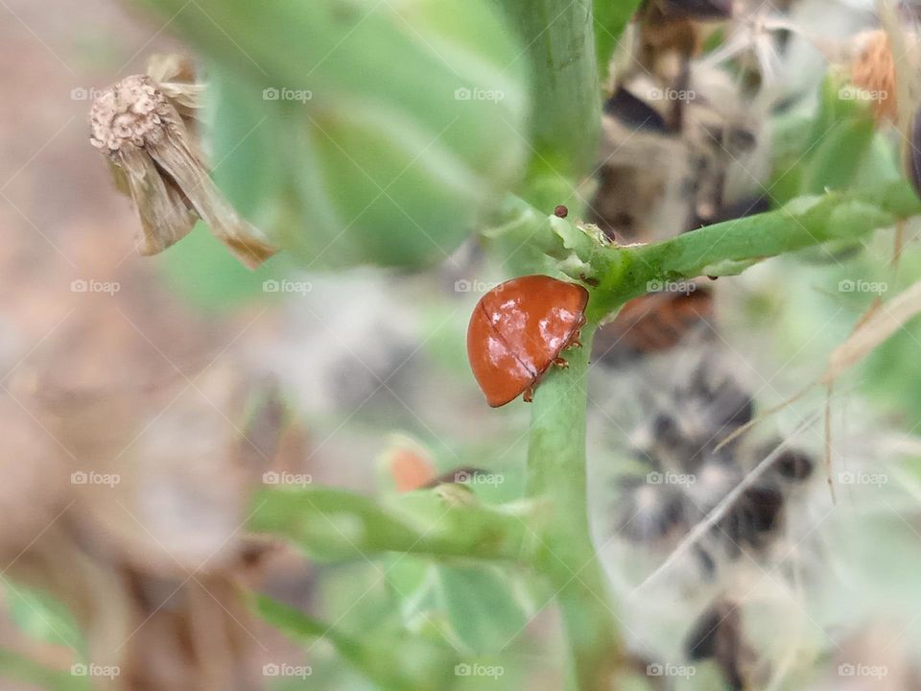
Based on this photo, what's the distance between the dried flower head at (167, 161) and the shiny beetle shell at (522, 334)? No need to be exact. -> 14 mm
